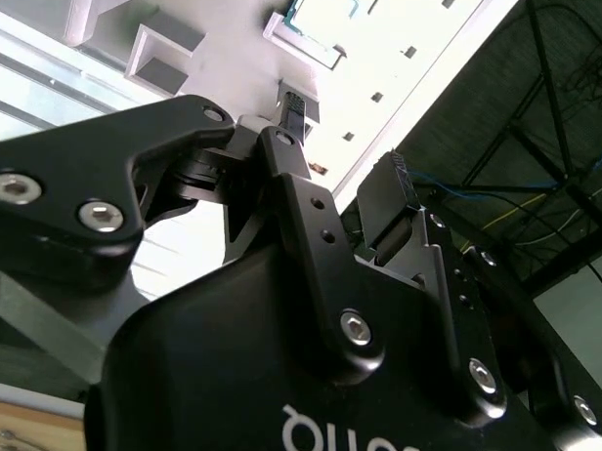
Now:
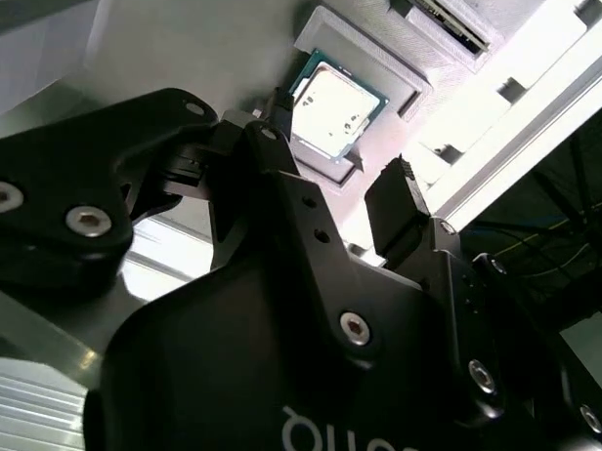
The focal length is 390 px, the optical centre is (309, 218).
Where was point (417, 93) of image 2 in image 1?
out of view
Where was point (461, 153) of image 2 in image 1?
[418, 51]
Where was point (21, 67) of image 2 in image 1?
out of view
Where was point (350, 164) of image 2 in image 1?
[340, 55]
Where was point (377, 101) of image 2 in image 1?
[355, 4]
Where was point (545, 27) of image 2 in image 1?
out of view
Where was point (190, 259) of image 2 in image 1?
hidden
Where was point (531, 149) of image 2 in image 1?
[466, 45]
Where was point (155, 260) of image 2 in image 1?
hidden
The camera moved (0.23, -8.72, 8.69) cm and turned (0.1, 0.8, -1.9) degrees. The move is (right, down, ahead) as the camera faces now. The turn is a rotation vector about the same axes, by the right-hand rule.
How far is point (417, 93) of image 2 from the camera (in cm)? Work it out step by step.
Same point in image 1: out of view, so can't triangulate
Estimated depth: about 16.0 cm
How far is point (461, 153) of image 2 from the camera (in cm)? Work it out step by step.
Same point in image 1: (418, 51)
Lens distortion: small
Without the rotation = (418, 51) rotated by (-0.1, -0.8, 1.9) degrees = (418, 56)
Shift in y = 56 - 153 = -97 px
Pixels from centre = 56 - 218 = -162 px
Depth = (focal length * move down - pixels from centre * move ahead) / shift = (390 * (-8.72) - (-162) * 8.69) / (-97) = (-3400.8 - (-1407.78)) / (-97) = -1993.02 / (-97) = 20.5 cm
